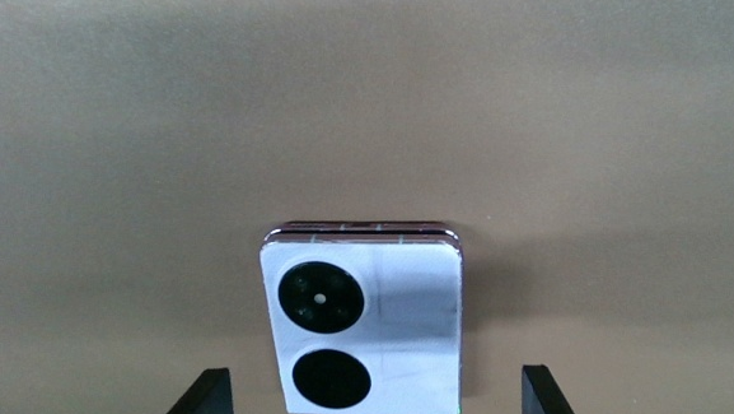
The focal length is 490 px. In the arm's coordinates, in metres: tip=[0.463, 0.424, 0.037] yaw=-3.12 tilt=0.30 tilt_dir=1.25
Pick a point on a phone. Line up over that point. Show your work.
Phone: pixel (365, 294)
Spot straight below the gripper: (385, 336)
Gap right in the picture ≈ -0.007 m
Gap up in the picture ≈ 0.018 m
Picture right, in the arm's axes = (cos(yaw), sin(yaw)) = (cos(-3.12), sin(-3.12)) = (-1.000, -0.022)
Picture up, in the arm's axes = (-sin(yaw), cos(yaw)) = (0.022, -1.000)
Move = gap right * picture right + gap up * picture up = -0.007 * (-1.000, -0.022) + 0.018 * (0.022, -1.000) = (0.007, -0.018) m
New position = tip + move = (0.463, 0.424) + (0.007, -0.018) = (0.470, 0.406) m
Length of the move = sqrt(0.007^2 + (-0.018)^2) = 0.019 m
Lined up before the move (within 0.02 m)? 0.019 < 0.02, so yes
